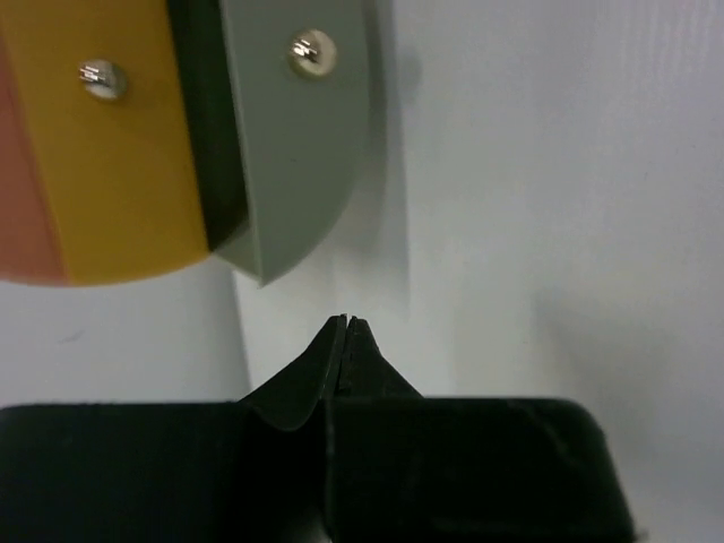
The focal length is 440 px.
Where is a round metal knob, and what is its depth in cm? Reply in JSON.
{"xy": [104, 79], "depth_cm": 23.1}
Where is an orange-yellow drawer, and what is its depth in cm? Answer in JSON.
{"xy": [114, 161], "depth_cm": 25.1}
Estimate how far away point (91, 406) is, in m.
0.034
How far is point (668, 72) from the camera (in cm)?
14.1
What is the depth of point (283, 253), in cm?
22.9
